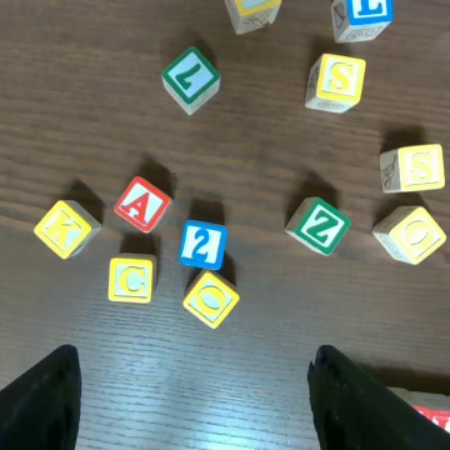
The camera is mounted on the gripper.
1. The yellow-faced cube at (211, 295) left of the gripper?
no
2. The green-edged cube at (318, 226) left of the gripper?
no
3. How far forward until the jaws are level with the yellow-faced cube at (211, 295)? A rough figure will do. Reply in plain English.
For the fingertips to be even with the yellow-faced cube at (211, 295), the arm must advance 0.16 meters.
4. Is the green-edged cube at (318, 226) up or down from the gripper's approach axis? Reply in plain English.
In the gripper's frame, the vertical direction toward the green-edged cube at (318, 226) is down.
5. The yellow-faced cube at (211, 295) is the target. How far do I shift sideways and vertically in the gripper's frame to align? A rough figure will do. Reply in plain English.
Aligning the claw with the yellow-faced cube at (211, 295) in the gripper frame takes 0.01 meters to the right and 0.09 meters down.
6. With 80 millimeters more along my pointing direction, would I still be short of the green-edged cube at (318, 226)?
yes
